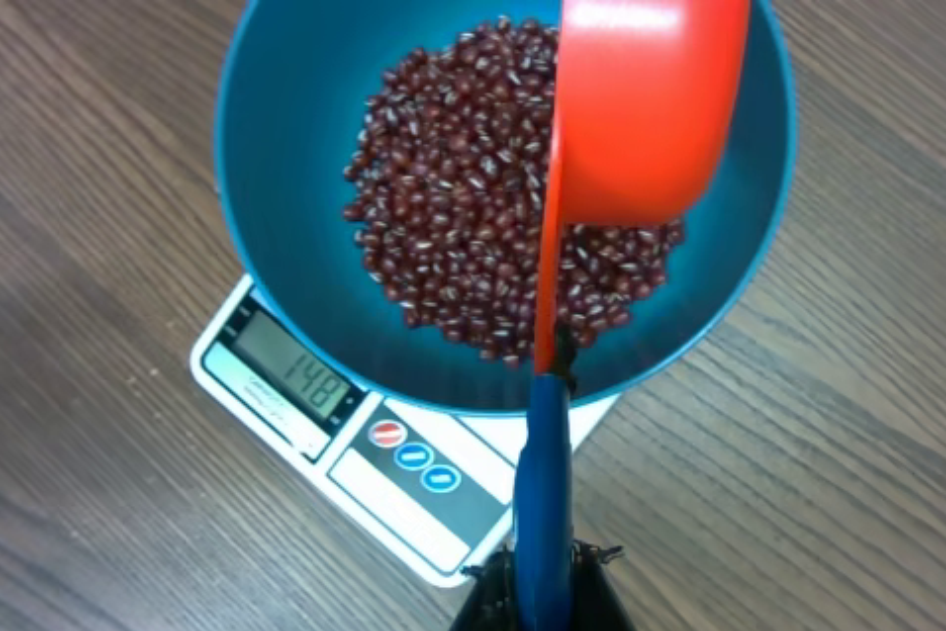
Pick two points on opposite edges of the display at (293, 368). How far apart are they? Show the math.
Physical span ≈ 5.0 cm
Opposite edges: (245, 328), (336, 404)
Span in the image = √((336 − 245)² + (404 − 328)²) = 119 px
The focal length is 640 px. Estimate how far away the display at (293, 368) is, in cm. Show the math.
Distance = focal length × physical span ÷ span in the image = 640 × 5.0 ÷ 119 = 26.9 cm
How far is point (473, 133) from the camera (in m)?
0.227
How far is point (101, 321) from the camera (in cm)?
28.9
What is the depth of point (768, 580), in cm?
26.9
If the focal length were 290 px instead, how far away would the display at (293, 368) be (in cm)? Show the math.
Distance = focal length × physical span ÷ span in the image = 290 × 5.0 ÷ 119 = 12.2 cm
